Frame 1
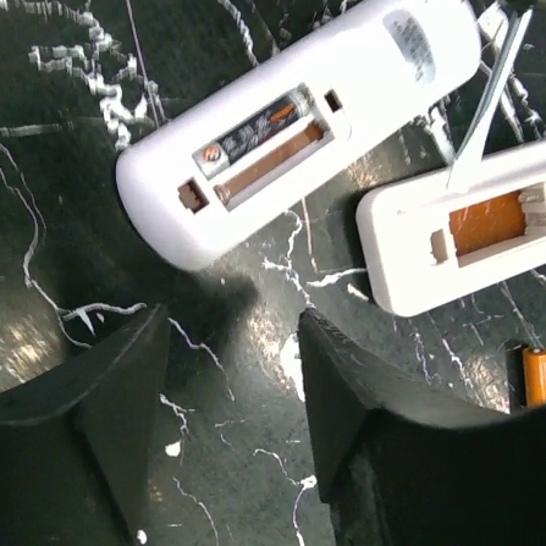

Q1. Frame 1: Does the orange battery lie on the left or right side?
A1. Right.

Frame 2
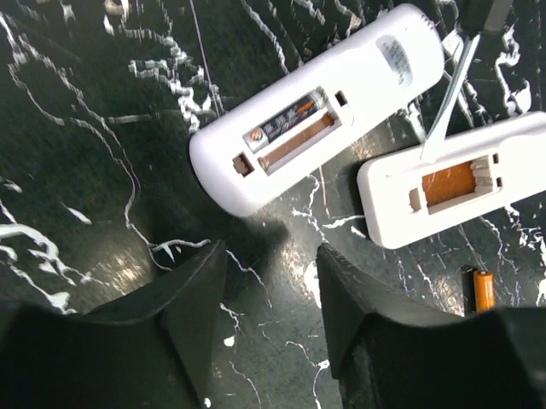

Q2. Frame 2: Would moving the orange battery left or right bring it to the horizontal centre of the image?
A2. Left.

